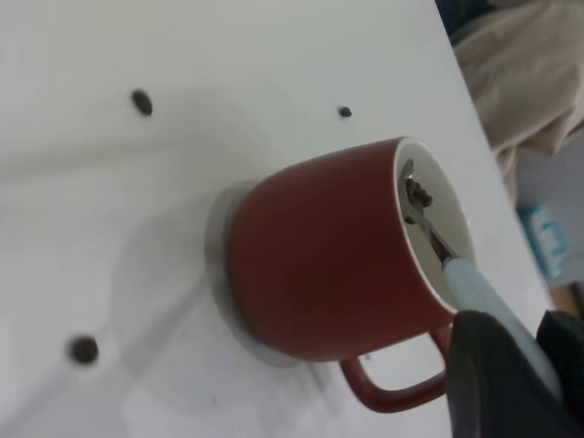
Prompt: How far off is the red cup seen at 328,265 from whoever took this picture (cm)? Reply in plain English.
Response: The photo places the red cup seen at 328,265 at a depth of 21.2cm.

Prompt: How far off is pixel 113,153 from whoever took this picture (cm)? Reply in plain English.
Response: The photo places pixel 113,153 at a depth of 21.5cm.

Prompt: How far off is pixel 247,393 from whoever took this picture (cm)? Reply in plain English.
Response: The photo places pixel 247,393 at a depth of 23.6cm.

Prompt: How far off is pixel 256,229 from whoever took this picture (cm)? Reply in plain English.
Response: The photo places pixel 256,229 at a depth of 23.2cm.

Prompt: How far off is pixel 349,116 from whoever took this picture (cm)? Reply in plain English.
Response: The photo places pixel 349,116 at a depth of 40.6cm.

Prompt: How far off is pixel 42,172 from whoever took this picture (cm)? Reply in plain English.
Response: The photo places pixel 42,172 at a depth of 18.8cm.

Prompt: How much extra depth does pixel 102,25 have over pixel 386,255 (cm)? Reply in plain English.
Response: In this image, pixel 102,25 is behind pixel 386,255 by roughly 3.1cm.

